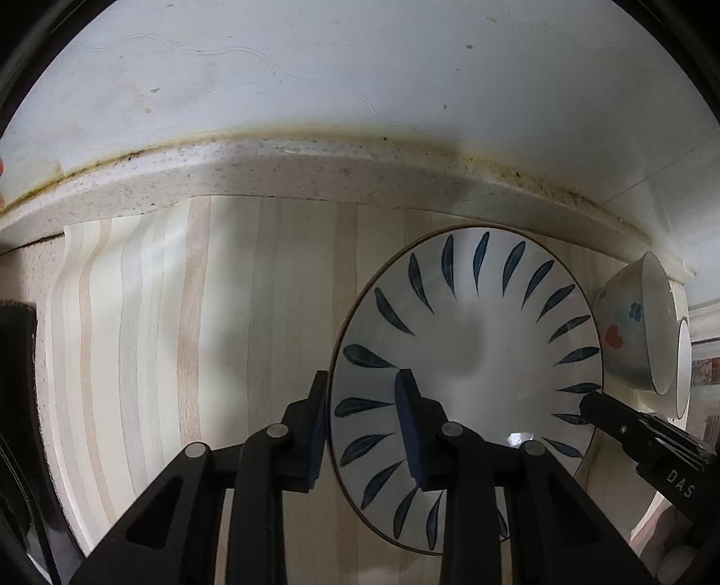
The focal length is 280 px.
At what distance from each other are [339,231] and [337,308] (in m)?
0.048

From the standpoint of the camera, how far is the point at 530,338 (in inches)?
6.50

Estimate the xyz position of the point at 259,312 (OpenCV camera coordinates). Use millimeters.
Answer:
(-58, 4, 150)

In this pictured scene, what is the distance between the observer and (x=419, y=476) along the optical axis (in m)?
0.067

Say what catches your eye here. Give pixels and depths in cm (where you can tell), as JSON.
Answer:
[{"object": "white wall", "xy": [360, 67]}, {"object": "speckled stone ledge", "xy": [314, 166], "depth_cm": 14.8}]

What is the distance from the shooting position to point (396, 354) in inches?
5.64

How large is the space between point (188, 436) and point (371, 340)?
0.126 m

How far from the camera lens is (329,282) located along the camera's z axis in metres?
0.159

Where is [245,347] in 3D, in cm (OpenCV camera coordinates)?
(-6.6, 2.3, 14.5)

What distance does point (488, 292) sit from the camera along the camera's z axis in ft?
0.537

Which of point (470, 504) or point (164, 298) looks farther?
point (164, 298)

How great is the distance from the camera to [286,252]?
0.158 meters

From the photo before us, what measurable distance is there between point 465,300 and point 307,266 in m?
0.098

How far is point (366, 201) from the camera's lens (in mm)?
171

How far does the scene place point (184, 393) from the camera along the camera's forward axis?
0.437 ft

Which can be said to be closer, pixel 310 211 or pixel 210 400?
pixel 210 400

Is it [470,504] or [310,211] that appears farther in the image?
[310,211]

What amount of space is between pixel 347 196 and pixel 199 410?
0.162 meters
